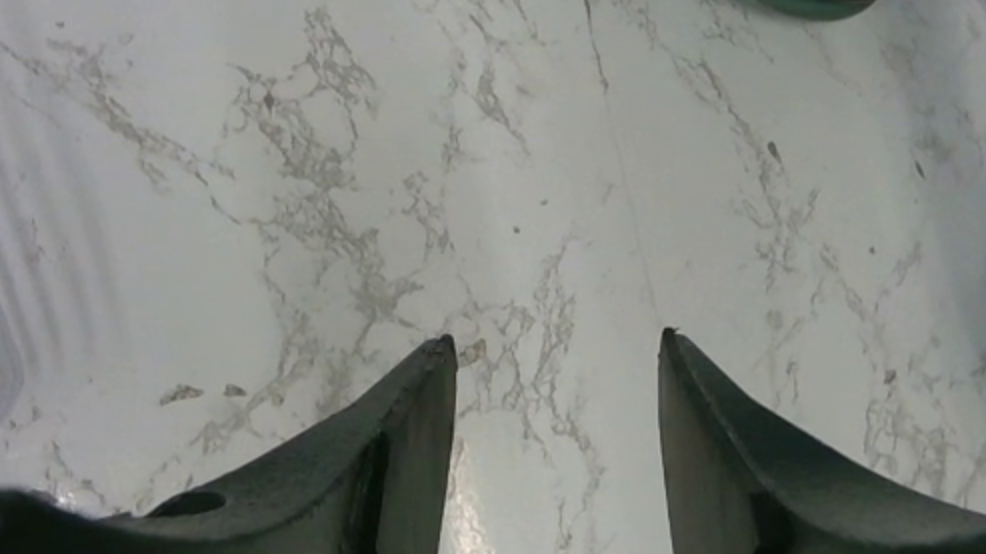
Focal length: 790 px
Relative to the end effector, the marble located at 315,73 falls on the left.
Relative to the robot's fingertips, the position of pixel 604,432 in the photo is lower.
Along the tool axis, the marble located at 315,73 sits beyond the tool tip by 23.0 centimeters.
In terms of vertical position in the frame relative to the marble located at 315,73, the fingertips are further down.
